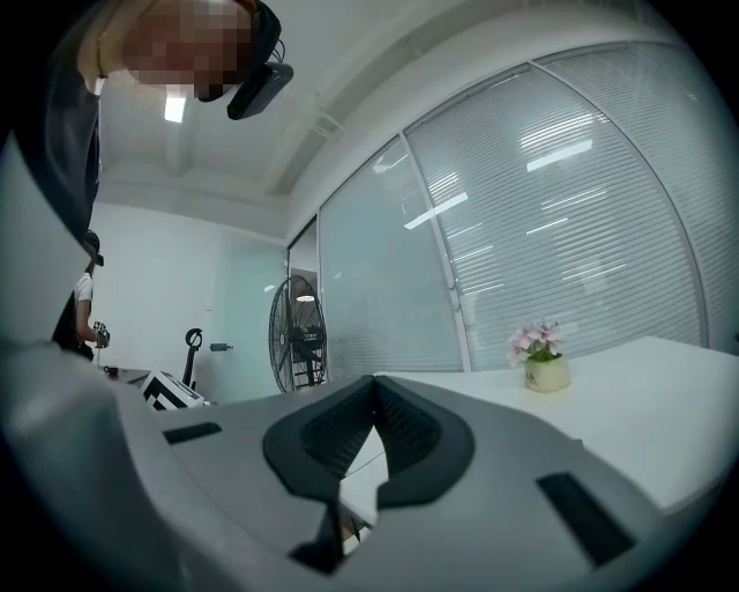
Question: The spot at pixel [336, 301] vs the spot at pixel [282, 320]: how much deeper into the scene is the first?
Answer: Looks like 0.265 metres.

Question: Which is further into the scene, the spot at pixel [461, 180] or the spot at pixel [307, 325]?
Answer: That would be the spot at pixel [307, 325].

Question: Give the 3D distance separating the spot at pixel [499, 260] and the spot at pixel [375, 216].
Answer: Close to 0.790 metres.

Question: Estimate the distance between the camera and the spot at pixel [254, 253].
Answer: Roughly 1.936 metres.

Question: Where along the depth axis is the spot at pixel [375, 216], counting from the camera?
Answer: Roughly 1.100 metres from the viewpoint.

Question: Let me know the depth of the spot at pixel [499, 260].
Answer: Its depth is about 0.602 metres.

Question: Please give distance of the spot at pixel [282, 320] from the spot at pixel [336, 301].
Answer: I get 0.424 metres.

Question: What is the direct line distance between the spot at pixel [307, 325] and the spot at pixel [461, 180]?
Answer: Looks like 1.189 metres.

